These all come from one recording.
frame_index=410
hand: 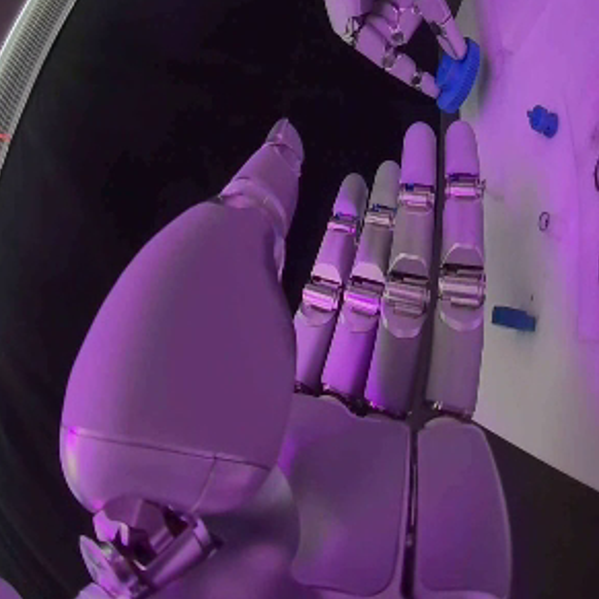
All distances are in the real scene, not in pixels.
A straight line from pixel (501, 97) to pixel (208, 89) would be 0.72 m long.
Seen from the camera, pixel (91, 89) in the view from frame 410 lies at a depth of 0.72 m.
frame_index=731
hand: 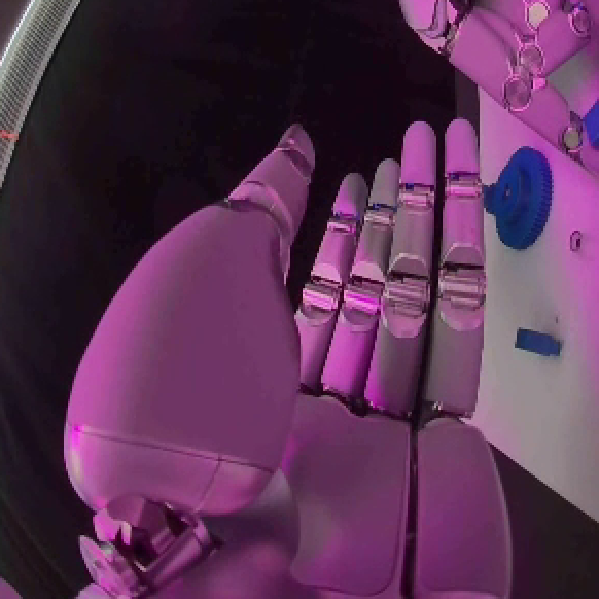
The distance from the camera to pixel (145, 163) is 0.67 m.
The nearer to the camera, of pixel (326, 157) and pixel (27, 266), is pixel (326, 157).
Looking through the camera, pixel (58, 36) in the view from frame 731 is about 0.77 m away.
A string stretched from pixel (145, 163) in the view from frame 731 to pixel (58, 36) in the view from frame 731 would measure 1.01 m.
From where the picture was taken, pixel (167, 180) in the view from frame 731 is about 0.66 m away.
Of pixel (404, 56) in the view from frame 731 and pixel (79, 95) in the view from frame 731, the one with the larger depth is pixel (79, 95) in the view from frame 731.
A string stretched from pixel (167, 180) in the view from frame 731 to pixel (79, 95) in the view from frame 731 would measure 0.61 m.
